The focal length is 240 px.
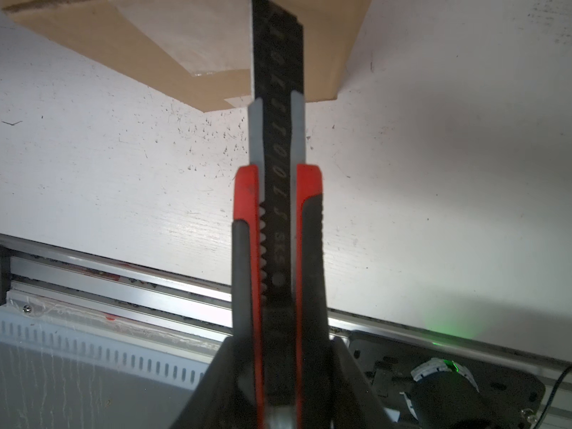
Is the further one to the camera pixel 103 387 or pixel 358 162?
pixel 103 387

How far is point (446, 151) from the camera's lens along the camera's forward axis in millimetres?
226

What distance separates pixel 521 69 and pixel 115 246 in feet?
1.421

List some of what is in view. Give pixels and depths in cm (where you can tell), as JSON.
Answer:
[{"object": "box", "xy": [183, 55], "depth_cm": 11.7}, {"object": "black blade", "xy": [276, 55]}, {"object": "red-and-black knife", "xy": [278, 222]}]

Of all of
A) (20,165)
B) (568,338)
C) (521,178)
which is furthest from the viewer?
(20,165)

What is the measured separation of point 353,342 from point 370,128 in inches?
8.10

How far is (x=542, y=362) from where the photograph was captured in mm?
253

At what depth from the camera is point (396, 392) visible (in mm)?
264

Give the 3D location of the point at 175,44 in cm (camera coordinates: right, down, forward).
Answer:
(-4.9, -7.1, 10.6)

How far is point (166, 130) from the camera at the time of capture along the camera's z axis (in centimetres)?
24.6

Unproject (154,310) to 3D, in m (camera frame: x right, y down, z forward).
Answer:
(-0.158, 0.107, 0.289)

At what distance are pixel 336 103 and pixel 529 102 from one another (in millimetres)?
168

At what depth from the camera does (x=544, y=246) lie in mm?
233

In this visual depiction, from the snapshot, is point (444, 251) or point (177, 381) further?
point (177, 381)

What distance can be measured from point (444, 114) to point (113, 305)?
16.02 inches

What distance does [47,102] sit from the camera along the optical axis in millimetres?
252

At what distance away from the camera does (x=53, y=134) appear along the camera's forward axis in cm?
25.7

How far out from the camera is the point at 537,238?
232mm
